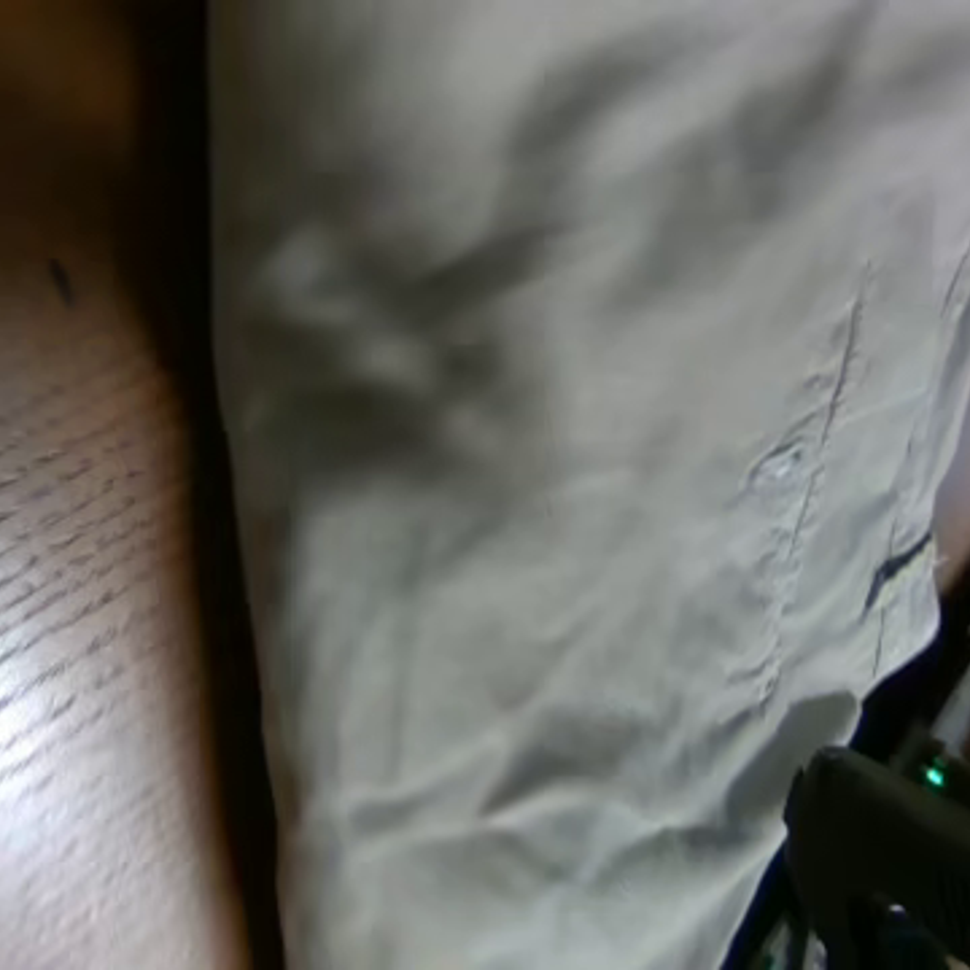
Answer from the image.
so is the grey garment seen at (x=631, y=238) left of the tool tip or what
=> No.
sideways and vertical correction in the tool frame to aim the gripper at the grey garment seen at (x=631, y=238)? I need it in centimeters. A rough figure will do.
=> 4 right, 5 up
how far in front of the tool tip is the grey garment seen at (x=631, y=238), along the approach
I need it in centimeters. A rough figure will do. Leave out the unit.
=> 7
